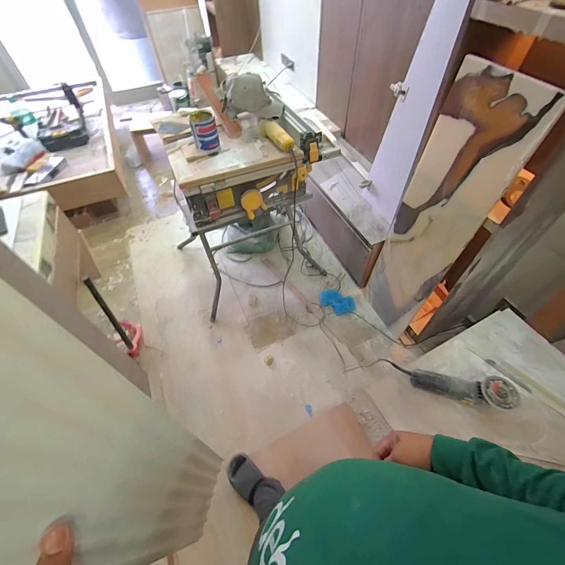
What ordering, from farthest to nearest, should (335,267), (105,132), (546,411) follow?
(105,132) → (335,267) → (546,411)

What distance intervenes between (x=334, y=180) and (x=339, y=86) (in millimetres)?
643

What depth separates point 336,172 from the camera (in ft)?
5.875

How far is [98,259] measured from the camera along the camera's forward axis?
1879 millimetres

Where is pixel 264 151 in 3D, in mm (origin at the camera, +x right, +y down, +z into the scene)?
(-70, -510, 1141)

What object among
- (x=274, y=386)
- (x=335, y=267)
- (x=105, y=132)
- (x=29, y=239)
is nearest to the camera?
(x=29, y=239)

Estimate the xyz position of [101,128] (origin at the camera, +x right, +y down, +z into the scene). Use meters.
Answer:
(-1.352, -1.149, 2.188)

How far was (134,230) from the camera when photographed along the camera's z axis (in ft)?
6.757

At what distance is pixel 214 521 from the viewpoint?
1121 millimetres

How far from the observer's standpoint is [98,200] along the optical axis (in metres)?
1.957

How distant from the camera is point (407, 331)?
1498 millimetres

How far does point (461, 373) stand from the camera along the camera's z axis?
90.5 centimetres

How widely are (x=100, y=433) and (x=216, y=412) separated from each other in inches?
47.46

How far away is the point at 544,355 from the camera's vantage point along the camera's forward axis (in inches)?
35.72

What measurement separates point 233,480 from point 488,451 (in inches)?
41.20

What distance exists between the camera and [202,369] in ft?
4.910

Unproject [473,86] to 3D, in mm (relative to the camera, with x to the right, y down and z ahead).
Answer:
(557, -571, 854)

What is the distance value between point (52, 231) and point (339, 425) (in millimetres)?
1389

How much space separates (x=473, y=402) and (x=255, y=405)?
0.893m

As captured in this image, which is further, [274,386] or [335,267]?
[335,267]

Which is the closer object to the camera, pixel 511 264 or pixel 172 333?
pixel 511 264

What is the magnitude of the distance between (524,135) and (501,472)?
825mm
